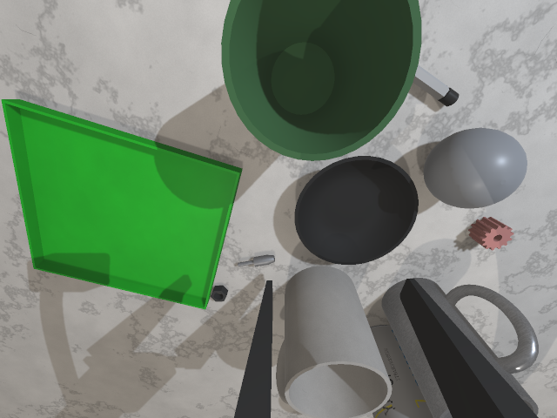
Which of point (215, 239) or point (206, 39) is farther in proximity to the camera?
point (215, 239)

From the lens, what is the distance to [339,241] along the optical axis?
0.219 meters

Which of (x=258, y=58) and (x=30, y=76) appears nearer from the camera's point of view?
(x=258, y=58)

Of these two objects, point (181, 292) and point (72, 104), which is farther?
point (181, 292)

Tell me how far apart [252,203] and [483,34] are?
0.676ft

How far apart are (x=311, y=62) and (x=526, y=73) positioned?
0.506ft

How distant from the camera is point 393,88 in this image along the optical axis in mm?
95

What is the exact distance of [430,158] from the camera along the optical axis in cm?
16.8

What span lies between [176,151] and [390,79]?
0.158 meters

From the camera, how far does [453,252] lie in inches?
9.11

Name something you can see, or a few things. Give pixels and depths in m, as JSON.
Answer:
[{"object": "ball", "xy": [475, 168], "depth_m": 0.143}, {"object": "cup", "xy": [319, 70], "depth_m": 0.163}, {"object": "bowl", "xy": [356, 210], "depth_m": 0.210}, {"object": "mug", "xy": [325, 340], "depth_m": 0.169}, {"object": "nut", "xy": [218, 295], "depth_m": 0.261}, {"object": "gear", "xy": [490, 232], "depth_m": 0.201}]

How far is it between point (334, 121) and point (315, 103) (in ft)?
0.160

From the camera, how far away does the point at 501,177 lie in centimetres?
14.0

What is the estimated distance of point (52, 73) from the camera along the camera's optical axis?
172mm

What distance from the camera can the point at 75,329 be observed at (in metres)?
0.297

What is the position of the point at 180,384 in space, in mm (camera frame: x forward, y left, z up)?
(345, 147, -264)

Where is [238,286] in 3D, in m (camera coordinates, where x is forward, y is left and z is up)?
(0.258, 0.044, -0.086)

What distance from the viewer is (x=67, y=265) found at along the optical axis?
0.247 metres
